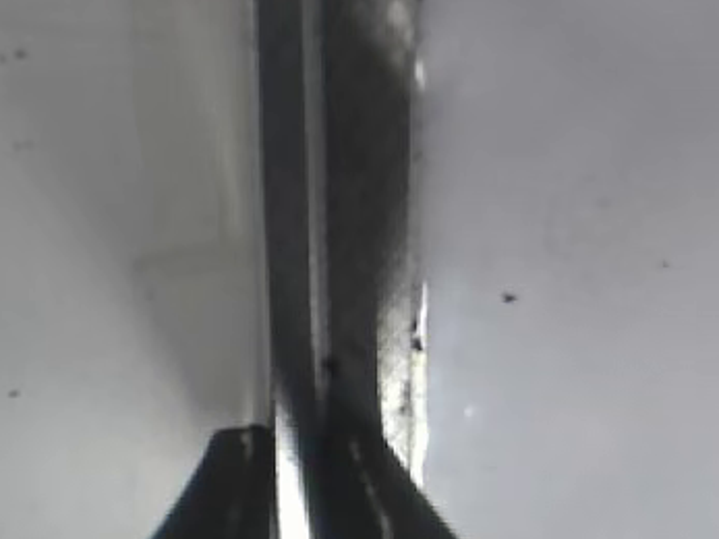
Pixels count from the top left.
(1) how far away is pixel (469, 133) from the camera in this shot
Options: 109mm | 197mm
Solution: 109mm
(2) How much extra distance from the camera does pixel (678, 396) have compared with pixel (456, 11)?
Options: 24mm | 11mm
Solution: 24mm
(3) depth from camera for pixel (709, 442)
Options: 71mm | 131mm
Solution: 131mm
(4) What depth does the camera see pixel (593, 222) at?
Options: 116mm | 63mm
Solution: 116mm
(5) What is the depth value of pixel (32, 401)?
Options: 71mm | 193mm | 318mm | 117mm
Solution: 117mm
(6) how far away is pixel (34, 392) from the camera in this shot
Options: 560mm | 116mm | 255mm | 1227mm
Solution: 116mm
